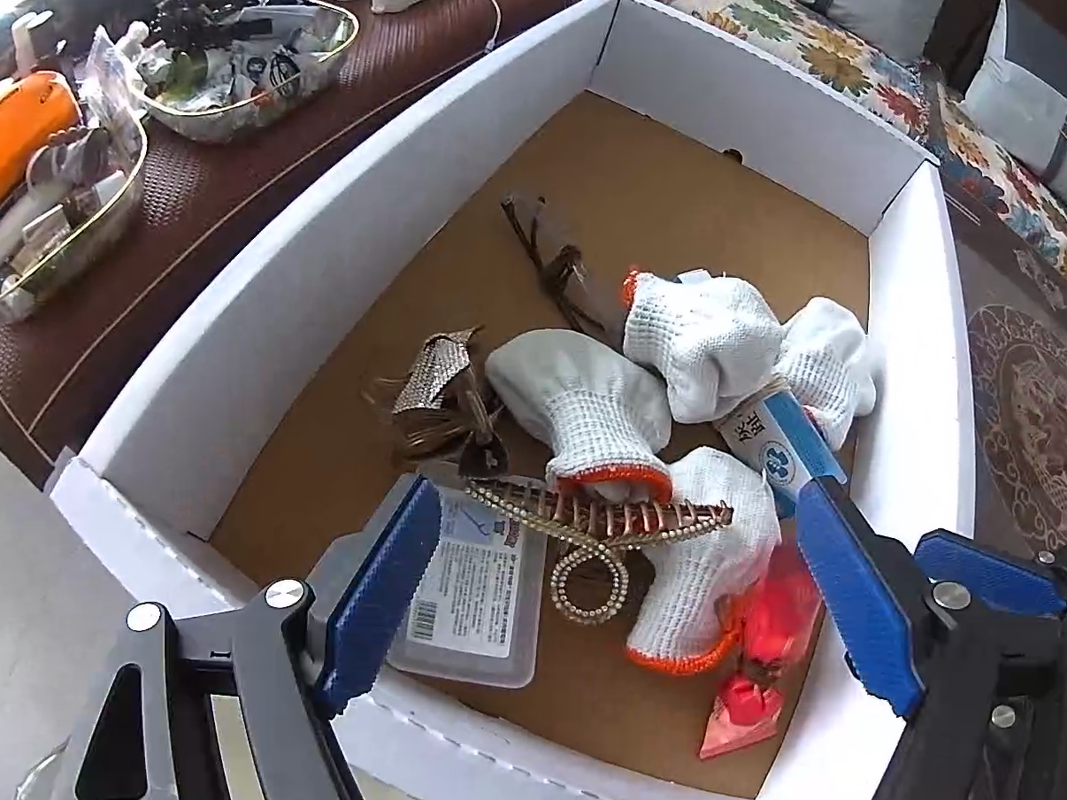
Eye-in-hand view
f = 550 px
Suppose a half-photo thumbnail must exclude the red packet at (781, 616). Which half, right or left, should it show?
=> Left
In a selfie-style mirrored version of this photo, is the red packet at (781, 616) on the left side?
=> Yes
